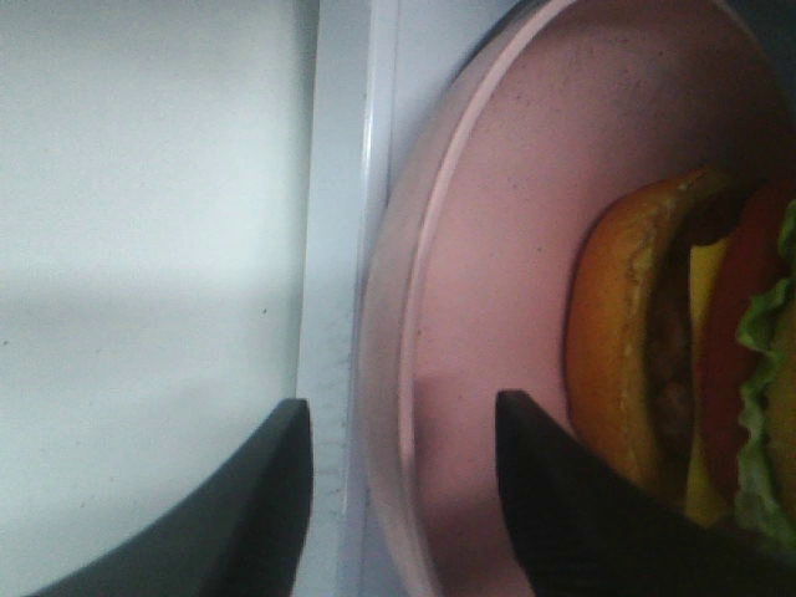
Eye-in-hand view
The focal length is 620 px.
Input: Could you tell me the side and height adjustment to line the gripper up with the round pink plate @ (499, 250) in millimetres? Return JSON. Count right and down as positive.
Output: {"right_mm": 31, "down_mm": -13}
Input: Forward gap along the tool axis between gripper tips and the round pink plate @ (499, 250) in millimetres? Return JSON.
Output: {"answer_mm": 73}
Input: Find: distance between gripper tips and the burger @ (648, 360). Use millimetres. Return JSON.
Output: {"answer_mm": 93}
